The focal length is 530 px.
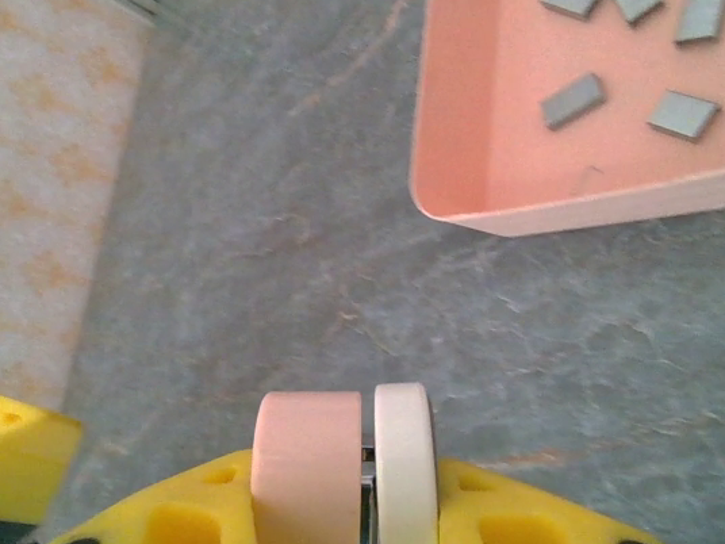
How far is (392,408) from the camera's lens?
81 mm

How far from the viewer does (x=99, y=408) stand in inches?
19.72

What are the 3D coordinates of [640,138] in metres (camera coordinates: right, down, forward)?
(0.101, -0.048, 0.192)

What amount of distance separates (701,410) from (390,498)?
5.22 inches

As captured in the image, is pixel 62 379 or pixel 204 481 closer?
pixel 204 481

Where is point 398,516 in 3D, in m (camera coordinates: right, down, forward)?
(0.005, 0.034, 0.072)

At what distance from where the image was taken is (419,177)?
0.686ft

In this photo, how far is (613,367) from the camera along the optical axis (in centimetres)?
18.1

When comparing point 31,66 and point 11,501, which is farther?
point 31,66

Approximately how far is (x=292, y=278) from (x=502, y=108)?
15.7 cm

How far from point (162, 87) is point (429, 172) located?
18.98 inches

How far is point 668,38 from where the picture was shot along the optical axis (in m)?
0.194

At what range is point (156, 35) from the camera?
658 millimetres

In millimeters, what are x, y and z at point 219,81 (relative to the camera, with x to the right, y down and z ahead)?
(-130, -172, 481)

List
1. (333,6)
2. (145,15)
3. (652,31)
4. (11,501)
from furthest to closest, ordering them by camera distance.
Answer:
(145,15) > (333,6) > (652,31) > (11,501)

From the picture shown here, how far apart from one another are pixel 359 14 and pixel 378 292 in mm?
193

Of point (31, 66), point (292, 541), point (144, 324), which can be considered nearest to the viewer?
point (292, 541)

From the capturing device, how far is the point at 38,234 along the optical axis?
643 mm

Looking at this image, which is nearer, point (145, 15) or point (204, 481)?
point (204, 481)

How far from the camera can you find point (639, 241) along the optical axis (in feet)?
0.609

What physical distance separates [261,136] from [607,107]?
262mm

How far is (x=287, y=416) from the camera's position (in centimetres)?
8.2

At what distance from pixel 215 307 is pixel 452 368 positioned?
0.708ft
